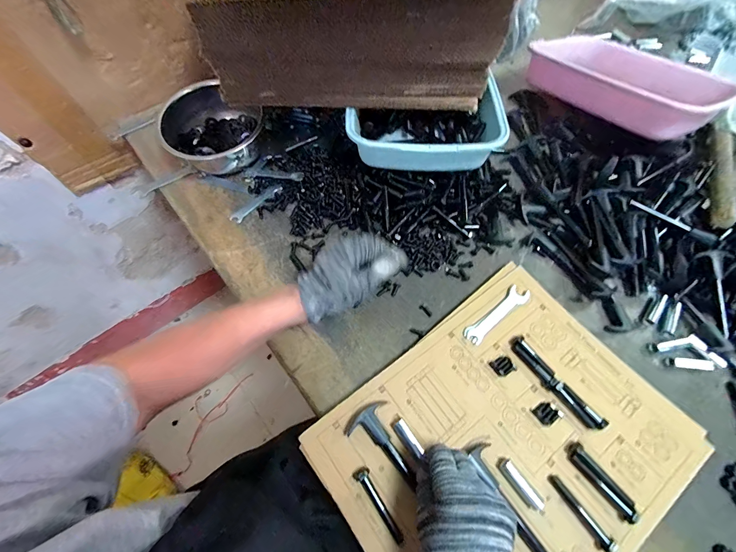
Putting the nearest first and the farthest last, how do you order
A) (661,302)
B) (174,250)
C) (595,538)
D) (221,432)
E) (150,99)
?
(595,538) → (661,302) → (150,99) → (174,250) → (221,432)

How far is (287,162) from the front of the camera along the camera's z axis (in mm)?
544

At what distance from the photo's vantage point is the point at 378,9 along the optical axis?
0.375 metres

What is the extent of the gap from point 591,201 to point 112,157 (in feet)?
2.873

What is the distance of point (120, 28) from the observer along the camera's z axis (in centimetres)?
51.2

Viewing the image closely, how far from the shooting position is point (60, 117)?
54.3cm

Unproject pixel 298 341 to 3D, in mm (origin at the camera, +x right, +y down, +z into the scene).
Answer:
(-93, 88, 434)

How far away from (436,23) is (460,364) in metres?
0.426

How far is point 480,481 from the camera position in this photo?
0.291 metres

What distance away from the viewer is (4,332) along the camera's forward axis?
0.775 metres

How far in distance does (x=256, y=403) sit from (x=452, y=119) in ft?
3.334

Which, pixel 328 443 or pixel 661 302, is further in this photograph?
pixel 661 302

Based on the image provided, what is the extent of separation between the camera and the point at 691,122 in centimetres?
50.6

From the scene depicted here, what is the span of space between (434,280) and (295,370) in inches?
9.19

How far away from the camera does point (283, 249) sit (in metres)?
0.498

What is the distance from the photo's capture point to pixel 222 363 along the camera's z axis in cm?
35.7

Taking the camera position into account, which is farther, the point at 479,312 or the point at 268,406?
the point at 268,406

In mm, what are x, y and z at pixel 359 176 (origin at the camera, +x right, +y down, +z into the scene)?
(-14, -165, 532)

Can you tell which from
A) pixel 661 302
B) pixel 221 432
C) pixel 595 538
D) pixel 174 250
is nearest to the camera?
pixel 595 538

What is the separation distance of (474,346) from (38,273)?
0.946 meters

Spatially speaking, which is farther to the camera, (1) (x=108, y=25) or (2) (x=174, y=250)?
(2) (x=174, y=250)

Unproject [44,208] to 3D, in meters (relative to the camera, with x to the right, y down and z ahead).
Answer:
(-0.636, -0.132, 0.636)

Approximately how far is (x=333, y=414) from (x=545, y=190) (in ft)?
1.526
